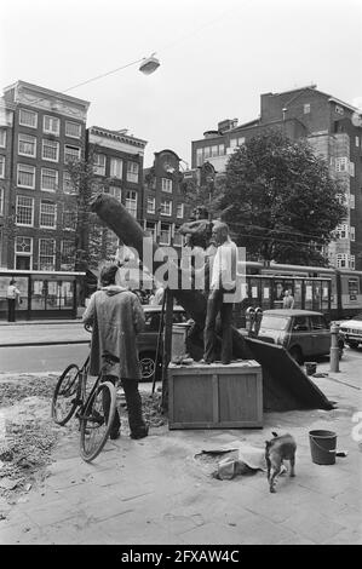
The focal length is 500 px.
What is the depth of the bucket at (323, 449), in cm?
493.4
